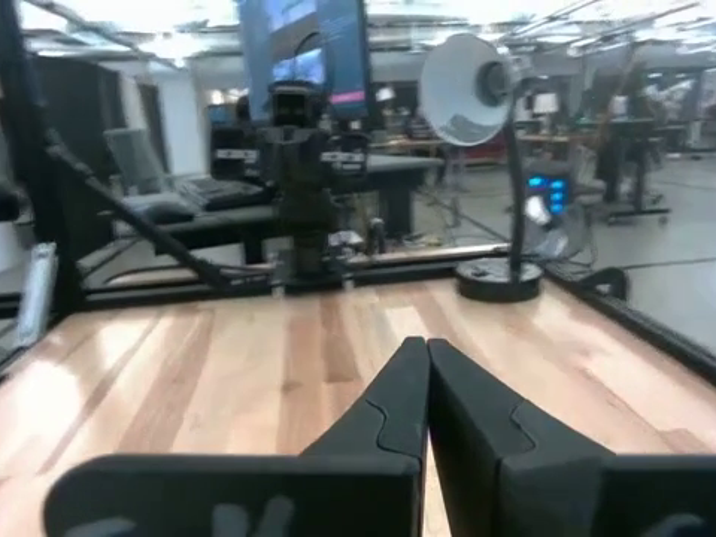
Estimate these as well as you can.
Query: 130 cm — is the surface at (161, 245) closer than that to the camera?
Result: yes
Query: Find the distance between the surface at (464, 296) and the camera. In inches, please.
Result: 28 in or so.
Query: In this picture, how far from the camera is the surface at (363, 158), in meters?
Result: Somewhere near 0.59 m.
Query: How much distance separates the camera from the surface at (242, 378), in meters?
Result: Approximately 0.51 m.
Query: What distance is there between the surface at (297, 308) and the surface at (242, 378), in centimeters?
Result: Straight line: 20 cm.
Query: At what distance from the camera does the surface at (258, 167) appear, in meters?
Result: Around 0.57 m.
